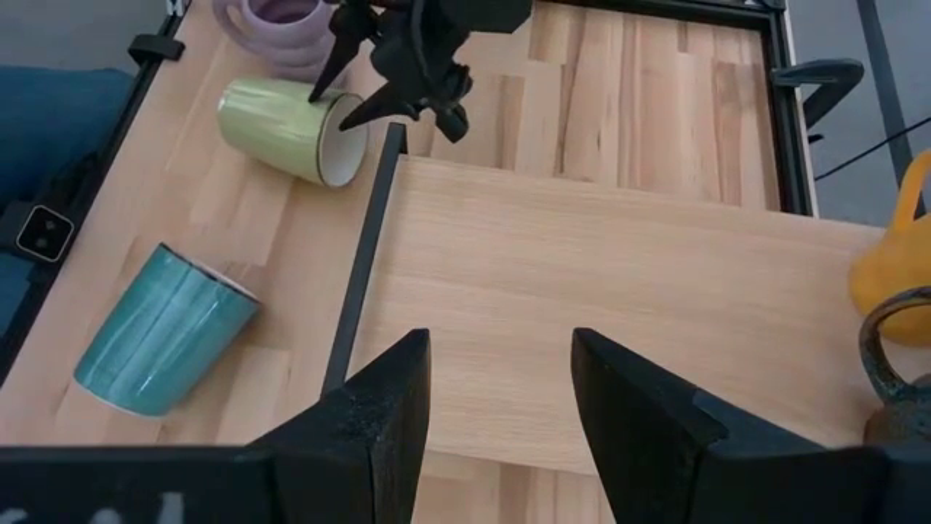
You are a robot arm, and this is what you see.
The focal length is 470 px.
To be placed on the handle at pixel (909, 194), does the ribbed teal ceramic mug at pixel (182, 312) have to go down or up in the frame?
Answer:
up
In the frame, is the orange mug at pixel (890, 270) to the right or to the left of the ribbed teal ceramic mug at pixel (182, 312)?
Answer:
right
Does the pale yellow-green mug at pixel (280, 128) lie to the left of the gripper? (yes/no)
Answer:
yes
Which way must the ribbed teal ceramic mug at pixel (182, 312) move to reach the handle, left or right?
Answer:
right
